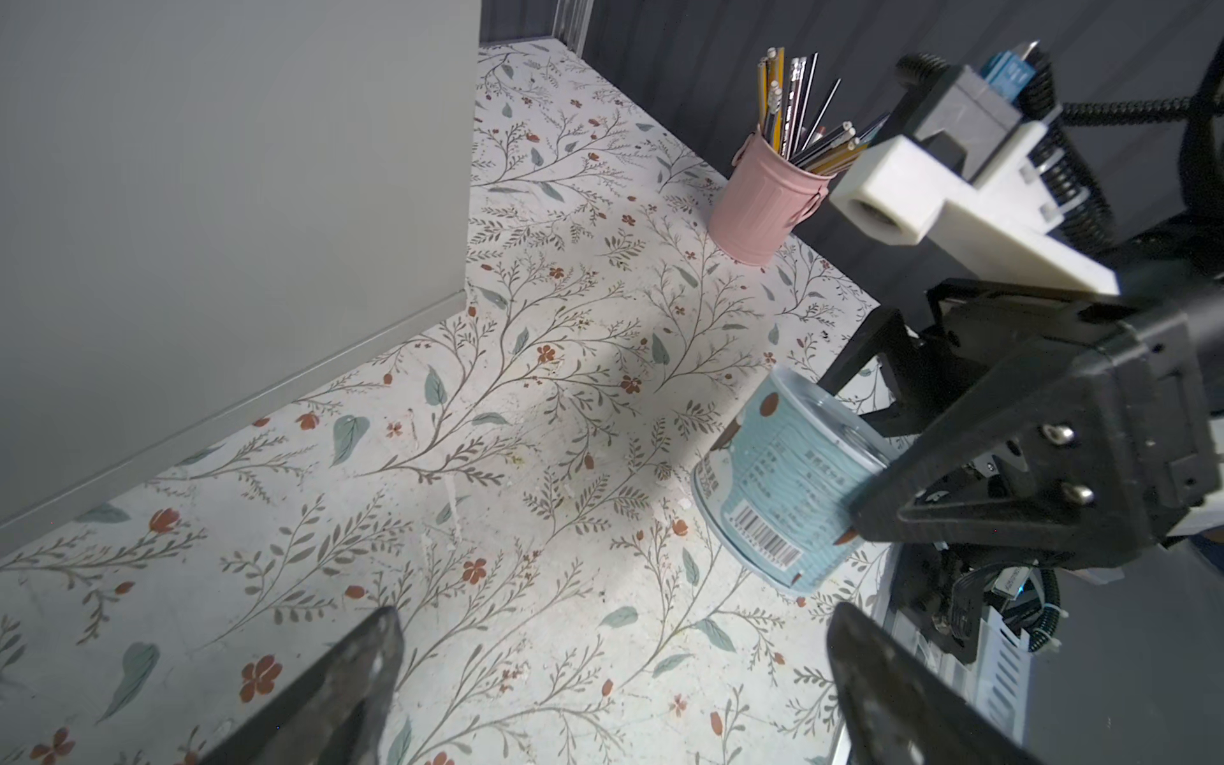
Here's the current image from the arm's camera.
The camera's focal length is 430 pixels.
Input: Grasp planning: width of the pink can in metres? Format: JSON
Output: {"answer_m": 0.086}
